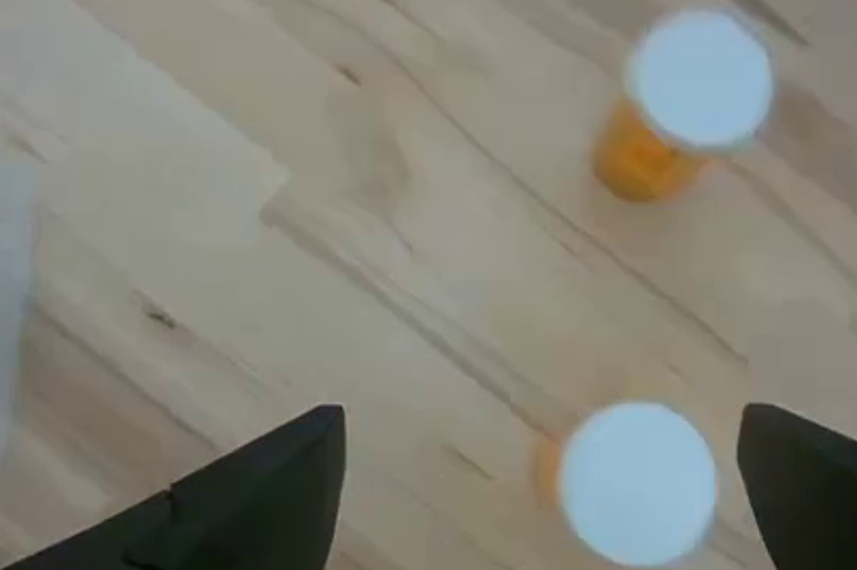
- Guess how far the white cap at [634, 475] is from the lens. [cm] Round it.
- 19 centimetres
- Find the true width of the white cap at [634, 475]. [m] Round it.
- 0.04 metres
